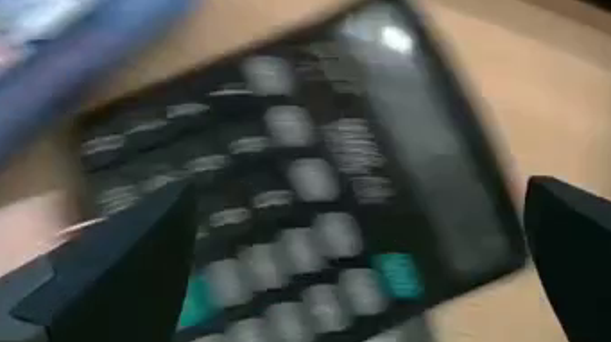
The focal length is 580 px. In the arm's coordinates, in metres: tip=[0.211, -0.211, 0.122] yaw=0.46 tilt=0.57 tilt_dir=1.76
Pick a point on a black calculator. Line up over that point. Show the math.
Black calculator: at (310, 194)
Where the gripper would land: (288, 211)
Offset right in the image ≈ 0.008 m
Offset up in the image ≈ 0.007 m
Image right, in the arm's axes = (cos(yaw), sin(yaw)) = (cos(0.46), sin(0.46)) = (0.896, 0.444)
Image up, in the arm's axes = (-sin(yaw), cos(yaw)) = (-0.444, 0.896)
Move = offset right × image right + offset up × image up = 0.008 × (0.896, 0.444) + 0.007 × (-0.444, 0.896) = (0.004, 0.010) m
Goal = tip + move = (0.211, -0.211) + (0.004, 0.010) = (0.215, -0.201) m
Distance to move = √(0.004² + 0.010²) = 0.011 m
Lined up before the move (within 0.02 m)? 0.011 < 0.02, so yes
